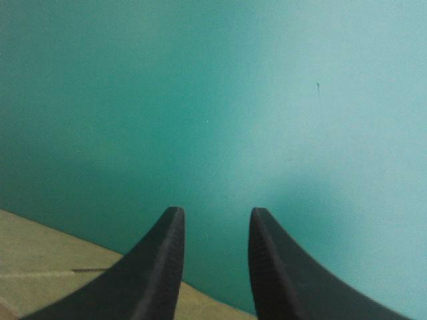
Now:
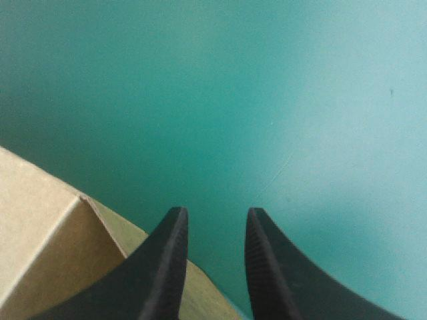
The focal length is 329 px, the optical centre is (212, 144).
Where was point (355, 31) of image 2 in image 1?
[282, 26]
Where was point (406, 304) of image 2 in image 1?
hidden
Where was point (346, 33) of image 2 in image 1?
[274, 28]
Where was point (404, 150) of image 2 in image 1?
[331, 141]
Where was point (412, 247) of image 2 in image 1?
[342, 234]
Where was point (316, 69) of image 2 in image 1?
[247, 65]
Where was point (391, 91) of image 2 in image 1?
[317, 84]
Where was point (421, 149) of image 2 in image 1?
[346, 139]
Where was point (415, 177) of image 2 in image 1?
[342, 167]
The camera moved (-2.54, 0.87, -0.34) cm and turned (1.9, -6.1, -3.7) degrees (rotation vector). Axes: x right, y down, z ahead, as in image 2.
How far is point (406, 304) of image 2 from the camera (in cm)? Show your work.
In image 1: hidden, so can't triangulate
Depth ≈ 23.5 cm
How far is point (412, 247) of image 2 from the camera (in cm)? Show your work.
In image 1: (342, 234)
Lens distortion: small
With the camera's turn undone = (342, 234) rotated by (-1.9, 6.1, 3.7) degrees = (379, 261)
Disparity in x = 379 − 412 = -33 px
Pixels from centre = 379 − 212 = 167 px
Depth = (focal length × move right − pixels from centre × move ahead) ÷ disparity = (329 × (-2.54) − 167 × (-0.34)) ÷ (-33) = (-835.66 − (-56.78)) ÷ (-33) = -778.88 ÷ (-33) = 23.6 cm
